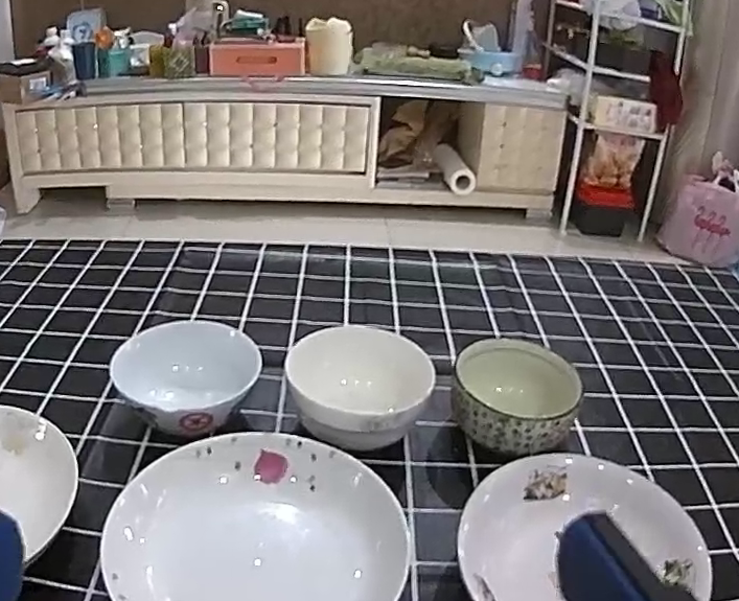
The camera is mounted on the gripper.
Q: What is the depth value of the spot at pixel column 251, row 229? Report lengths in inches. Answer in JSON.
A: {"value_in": 68.9}
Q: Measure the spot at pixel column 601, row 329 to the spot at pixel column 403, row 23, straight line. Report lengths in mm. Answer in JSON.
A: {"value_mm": 1576}
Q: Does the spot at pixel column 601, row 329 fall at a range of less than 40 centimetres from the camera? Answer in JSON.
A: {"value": false}
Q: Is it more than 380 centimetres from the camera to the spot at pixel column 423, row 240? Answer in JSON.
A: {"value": false}
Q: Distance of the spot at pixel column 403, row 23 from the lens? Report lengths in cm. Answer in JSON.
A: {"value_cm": 191.4}
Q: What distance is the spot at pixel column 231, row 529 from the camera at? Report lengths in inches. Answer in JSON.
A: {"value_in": 14.9}
